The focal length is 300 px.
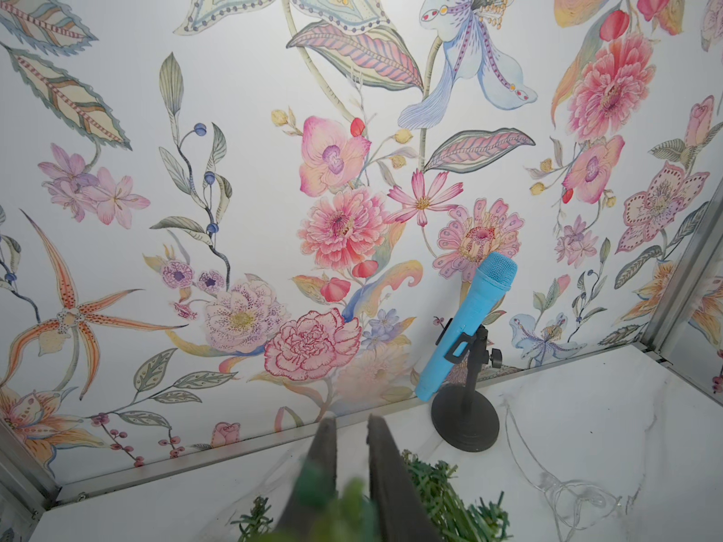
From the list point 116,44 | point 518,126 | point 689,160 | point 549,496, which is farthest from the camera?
point 689,160

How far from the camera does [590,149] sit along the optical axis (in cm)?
45.0

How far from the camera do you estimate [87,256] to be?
342 millimetres

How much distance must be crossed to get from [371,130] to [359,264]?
0.167 m

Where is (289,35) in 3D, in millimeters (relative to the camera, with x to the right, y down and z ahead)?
(-72, -221, 298)

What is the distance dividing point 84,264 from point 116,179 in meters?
0.109

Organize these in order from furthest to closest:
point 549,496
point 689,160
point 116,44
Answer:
point 689,160 > point 549,496 > point 116,44

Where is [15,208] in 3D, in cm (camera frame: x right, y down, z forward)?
(-36.0, -6.0, 30.5)

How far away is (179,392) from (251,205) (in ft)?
0.990

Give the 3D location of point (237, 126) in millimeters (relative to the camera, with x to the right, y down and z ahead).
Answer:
(-134, -147, 322)

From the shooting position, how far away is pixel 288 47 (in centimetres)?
30.2

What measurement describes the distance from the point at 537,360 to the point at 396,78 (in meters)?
0.584

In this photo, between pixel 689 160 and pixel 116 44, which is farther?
pixel 689 160

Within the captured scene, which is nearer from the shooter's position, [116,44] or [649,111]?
[116,44]

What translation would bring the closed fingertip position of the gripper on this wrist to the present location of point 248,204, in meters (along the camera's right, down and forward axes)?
(-0.134, -0.124, 0.264)

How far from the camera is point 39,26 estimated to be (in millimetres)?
251

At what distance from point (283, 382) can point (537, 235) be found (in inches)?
18.48

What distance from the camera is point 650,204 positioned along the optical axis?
53.2 cm

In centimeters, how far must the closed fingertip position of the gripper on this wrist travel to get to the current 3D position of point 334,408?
49.9

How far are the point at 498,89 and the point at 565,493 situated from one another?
1.722 feet

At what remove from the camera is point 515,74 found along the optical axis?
0.374 meters

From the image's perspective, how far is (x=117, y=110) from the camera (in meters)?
0.290

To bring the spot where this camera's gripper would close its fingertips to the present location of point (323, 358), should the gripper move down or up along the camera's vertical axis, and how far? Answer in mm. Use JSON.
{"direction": "down", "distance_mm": 85}

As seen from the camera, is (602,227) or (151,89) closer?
(151,89)

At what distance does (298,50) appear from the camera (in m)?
0.306

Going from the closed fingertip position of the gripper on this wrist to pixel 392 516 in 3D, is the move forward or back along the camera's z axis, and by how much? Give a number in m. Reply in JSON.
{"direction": "back", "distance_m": 0.035}

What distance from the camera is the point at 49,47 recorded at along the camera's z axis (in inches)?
10.15
